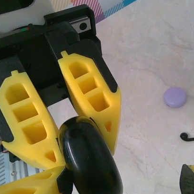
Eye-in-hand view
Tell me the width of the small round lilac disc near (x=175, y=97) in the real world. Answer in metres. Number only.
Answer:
0.049
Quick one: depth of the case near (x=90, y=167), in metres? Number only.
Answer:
0.077
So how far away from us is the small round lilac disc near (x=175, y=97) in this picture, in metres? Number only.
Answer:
0.407
